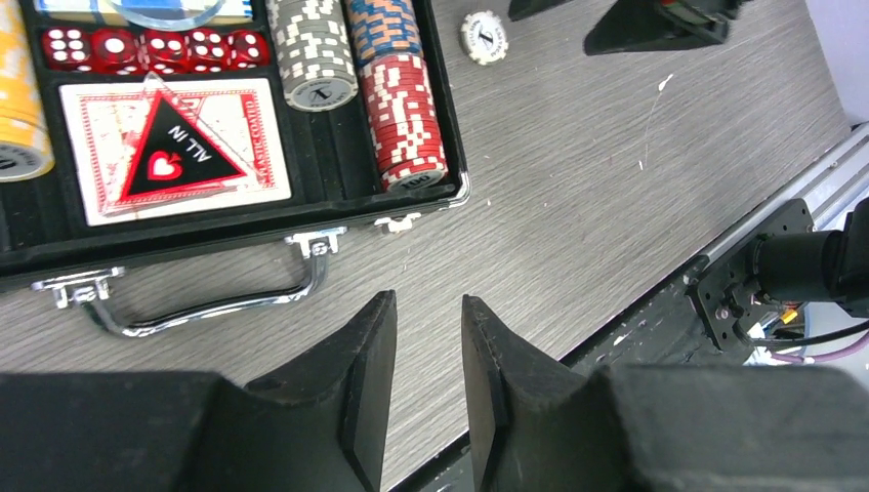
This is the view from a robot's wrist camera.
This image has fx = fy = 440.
the case handle lateral position vs fingertips = 6 inches to the left
gap fingertips the white chip at pixel (484, 36) = 10 inches
forward reach from the jaw tips to the case handle = 1 inch
